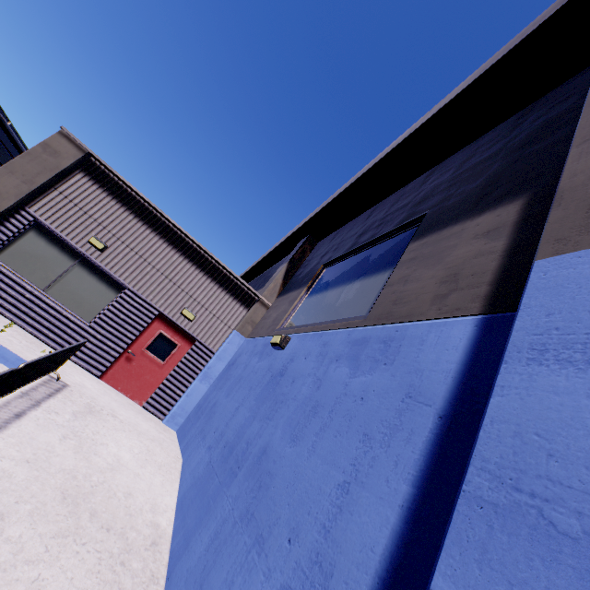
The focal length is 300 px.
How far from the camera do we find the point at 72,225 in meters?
8.87

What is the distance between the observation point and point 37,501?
3.64 metres

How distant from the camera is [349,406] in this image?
3451 mm

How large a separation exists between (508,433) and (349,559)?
1.62 metres

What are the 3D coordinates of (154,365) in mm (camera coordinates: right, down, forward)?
(-4423, 2219, 9281)

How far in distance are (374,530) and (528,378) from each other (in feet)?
5.26

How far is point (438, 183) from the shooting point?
618 centimetres

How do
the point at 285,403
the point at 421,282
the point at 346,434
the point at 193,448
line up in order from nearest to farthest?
the point at 346,434 → the point at 421,282 → the point at 285,403 → the point at 193,448

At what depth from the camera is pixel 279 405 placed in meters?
4.85

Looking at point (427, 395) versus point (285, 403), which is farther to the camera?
point (285, 403)

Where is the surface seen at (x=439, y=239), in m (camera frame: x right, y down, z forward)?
(2.21, -0.86, 4.52)

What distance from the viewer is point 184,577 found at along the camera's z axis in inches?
143

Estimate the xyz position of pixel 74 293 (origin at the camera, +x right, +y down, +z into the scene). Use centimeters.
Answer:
(-653, -4, 872)

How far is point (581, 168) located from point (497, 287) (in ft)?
3.75

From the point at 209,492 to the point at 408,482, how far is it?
3.65 metres

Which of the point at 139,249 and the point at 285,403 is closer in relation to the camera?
the point at 285,403

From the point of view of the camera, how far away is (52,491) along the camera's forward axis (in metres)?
3.88

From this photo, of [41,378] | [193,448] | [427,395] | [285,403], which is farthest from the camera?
[193,448]

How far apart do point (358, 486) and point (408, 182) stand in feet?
24.5

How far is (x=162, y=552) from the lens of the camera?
426 cm

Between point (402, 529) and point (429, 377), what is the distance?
1.26 m

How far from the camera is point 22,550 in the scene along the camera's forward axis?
3.09m

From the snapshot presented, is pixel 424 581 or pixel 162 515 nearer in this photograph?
pixel 424 581
